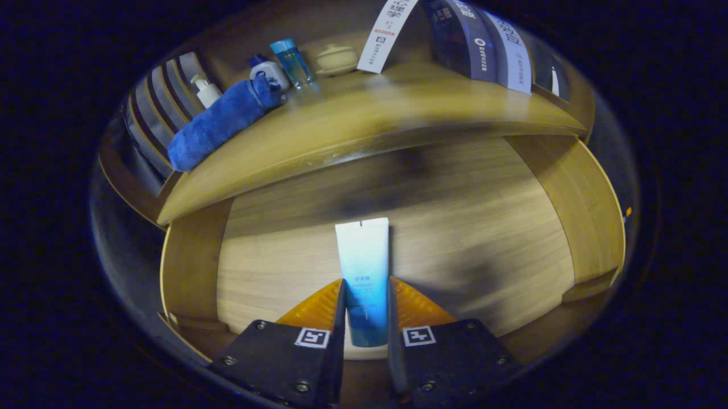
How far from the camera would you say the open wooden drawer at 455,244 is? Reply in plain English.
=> About 0.16 m.
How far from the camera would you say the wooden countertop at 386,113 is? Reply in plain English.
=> About 0.10 m.
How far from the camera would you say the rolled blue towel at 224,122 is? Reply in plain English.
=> About 0.14 m.
